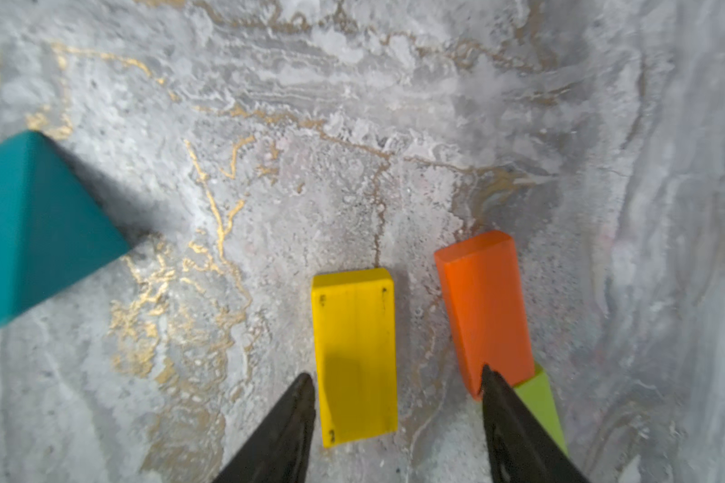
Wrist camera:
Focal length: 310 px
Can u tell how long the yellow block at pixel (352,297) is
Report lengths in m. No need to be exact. Estimated 0.06 m.
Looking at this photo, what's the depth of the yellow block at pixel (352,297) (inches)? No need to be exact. The camera is 4 in from the yellow block at pixel (352,297).
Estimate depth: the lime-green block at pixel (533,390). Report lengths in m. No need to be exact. Close to 0.13 m.
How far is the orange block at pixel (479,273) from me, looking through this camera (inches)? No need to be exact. Looks like 5 in.
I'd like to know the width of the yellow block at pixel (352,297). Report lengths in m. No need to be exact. About 0.03 m.
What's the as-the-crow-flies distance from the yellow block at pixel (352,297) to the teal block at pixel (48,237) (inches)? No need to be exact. roughly 3 in
